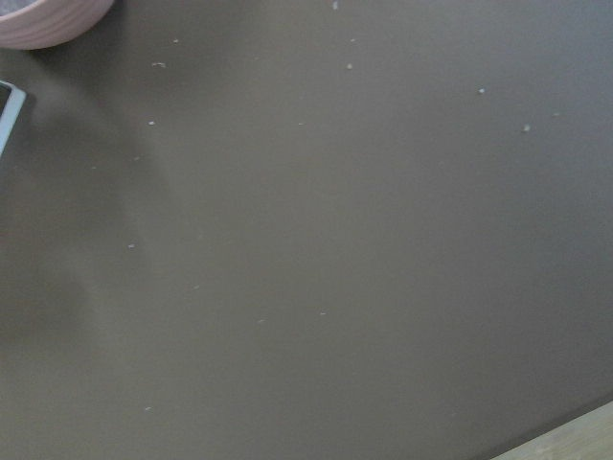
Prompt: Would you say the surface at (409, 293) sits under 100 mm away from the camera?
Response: no

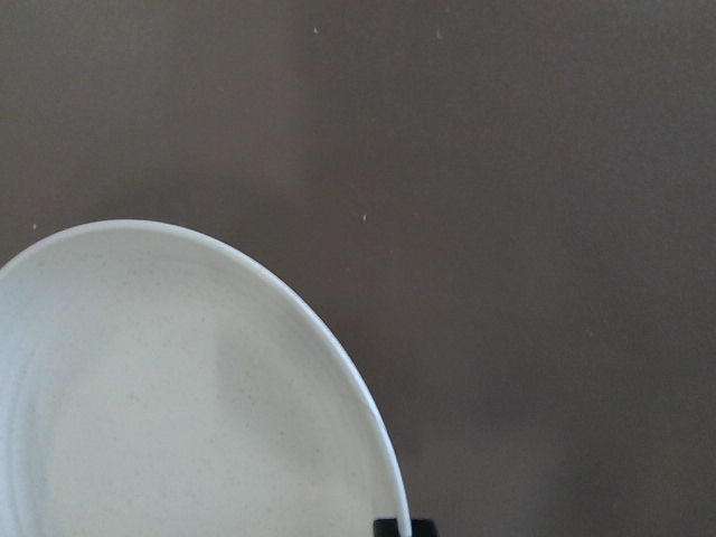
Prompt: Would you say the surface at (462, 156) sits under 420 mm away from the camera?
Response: yes

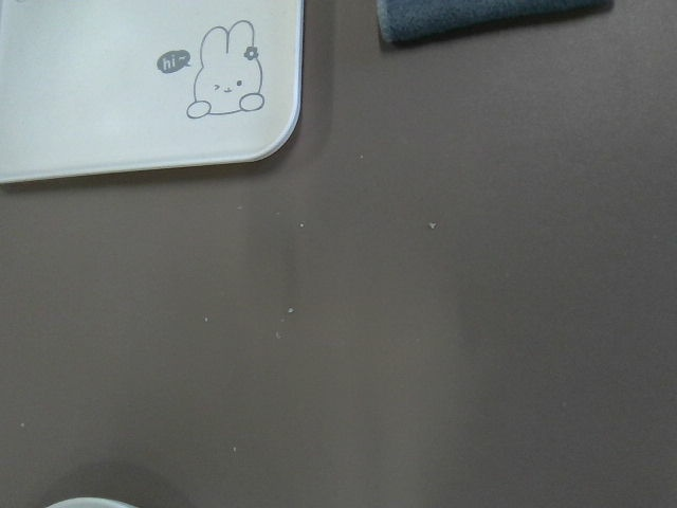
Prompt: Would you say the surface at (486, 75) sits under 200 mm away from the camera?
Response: no

